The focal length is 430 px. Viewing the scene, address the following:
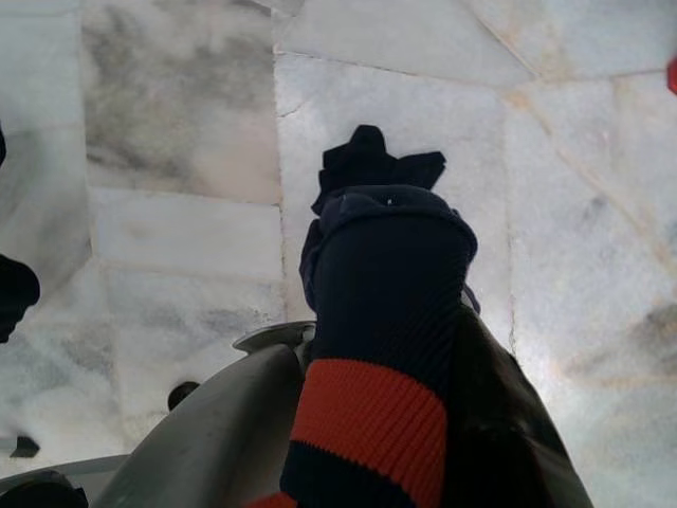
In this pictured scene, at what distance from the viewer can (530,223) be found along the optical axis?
60.2 centimetres

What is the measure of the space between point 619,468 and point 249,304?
57.7cm

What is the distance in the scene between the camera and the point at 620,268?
23.46 inches

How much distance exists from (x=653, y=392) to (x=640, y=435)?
6.4 centimetres

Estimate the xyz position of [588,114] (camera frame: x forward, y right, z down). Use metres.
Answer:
(0.593, 0.345, -0.189)

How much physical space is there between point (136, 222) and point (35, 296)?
16.7 centimetres

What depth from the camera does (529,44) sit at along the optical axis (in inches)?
23.51

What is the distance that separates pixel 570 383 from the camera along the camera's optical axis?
608 mm

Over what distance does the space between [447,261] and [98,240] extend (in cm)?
70.6

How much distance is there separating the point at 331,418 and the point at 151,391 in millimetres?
688

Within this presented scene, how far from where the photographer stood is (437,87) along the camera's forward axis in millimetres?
606

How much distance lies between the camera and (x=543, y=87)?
59.7cm

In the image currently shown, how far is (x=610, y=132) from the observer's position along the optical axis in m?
0.591

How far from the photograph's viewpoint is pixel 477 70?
1.975 feet

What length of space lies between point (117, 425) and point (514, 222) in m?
0.673

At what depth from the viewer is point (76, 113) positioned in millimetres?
667

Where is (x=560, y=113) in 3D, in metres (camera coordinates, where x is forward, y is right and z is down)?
(0.596, 0.306, -0.191)

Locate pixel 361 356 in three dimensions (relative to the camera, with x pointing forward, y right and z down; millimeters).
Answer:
(68, 3, 17)
